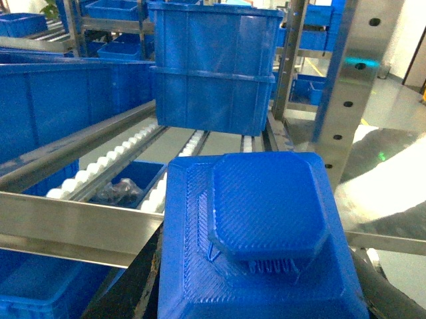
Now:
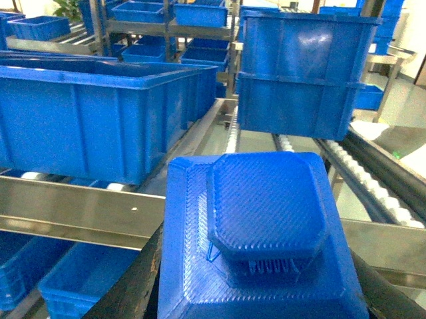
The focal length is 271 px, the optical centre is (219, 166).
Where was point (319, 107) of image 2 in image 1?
[232, 102]
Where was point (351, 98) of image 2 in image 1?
[261, 92]
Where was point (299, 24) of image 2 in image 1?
[203, 17]
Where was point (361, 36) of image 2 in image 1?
[265, 29]
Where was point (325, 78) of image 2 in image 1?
[235, 72]
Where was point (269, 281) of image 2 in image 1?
on the gripper
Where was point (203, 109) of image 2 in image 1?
[129, 104]
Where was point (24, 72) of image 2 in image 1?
out of view
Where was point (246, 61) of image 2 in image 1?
[157, 55]
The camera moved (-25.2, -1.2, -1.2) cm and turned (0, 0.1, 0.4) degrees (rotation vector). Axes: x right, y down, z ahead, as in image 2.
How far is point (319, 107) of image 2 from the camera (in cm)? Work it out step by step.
Match in image 1: (232, 102)
Lens distortion: small
With the camera's turn undone = (232, 102) rotated by (0, -0.1, -0.4) degrees = (231, 102)
Disparity in x = 231 − 319 = -88 px
Pixels from centre = 231 − 219 = 12 px
Depth = (focal length × move right − pixels from centre × move ahead) / disparity = (271 × (-25.2) − 12 × (-1.2)) / (-88) = (-6829.2 − (-14.4)) / (-88) = -6814.8 / (-88) = 77.4 cm
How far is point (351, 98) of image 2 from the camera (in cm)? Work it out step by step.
Match in image 1: (261, 92)
Lens distortion: small
With the camera's turn undone = (261, 92) rotated by (0, -0.1, -0.4) degrees = (260, 92)
Disparity in x = 260 − 351 = -91 px
Pixels from centre = 260 − 219 = 41 px
Depth = (focal length × move right − pixels from centre × move ahead) / disparity = (271 × (-25.2) − 41 × (-1.2)) / (-91) = (-6829.2 − (-49.2)) / (-91) = -6780 / (-91) = 74.5 cm
